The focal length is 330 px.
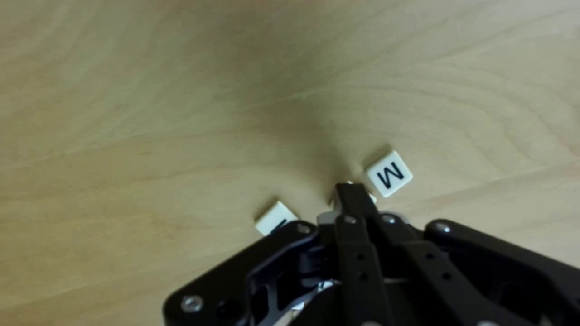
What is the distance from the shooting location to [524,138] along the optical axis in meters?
0.18

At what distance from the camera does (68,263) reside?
0.17m

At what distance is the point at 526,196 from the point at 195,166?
182mm

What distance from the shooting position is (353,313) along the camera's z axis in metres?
0.07

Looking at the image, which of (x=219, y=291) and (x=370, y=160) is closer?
(x=219, y=291)

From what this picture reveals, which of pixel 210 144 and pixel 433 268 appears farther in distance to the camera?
pixel 210 144

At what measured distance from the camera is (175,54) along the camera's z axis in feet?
0.49

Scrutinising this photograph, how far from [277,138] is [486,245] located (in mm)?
99

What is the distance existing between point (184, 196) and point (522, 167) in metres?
0.18

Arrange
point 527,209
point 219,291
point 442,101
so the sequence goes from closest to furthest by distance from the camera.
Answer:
1. point 219,291
2. point 442,101
3. point 527,209

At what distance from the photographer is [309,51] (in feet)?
0.50

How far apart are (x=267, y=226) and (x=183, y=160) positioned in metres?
0.06

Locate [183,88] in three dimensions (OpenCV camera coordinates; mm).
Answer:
(-50, -35, 153)

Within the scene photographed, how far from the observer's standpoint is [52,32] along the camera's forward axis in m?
0.14

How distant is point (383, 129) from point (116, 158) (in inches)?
5.19

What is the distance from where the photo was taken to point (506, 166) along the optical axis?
18.1 centimetres

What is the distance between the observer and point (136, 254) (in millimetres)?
176

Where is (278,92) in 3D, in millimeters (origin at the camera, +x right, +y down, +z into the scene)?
(-6, -34, 158)

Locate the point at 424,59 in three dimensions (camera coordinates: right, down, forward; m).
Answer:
(0.064, -0.051, 0.159)

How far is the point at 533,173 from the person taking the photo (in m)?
0.18

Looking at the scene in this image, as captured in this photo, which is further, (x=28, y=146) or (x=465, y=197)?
(x=465, y=197)

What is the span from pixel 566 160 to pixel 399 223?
0.13m

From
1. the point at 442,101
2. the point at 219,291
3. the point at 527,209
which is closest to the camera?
the point at 219,291
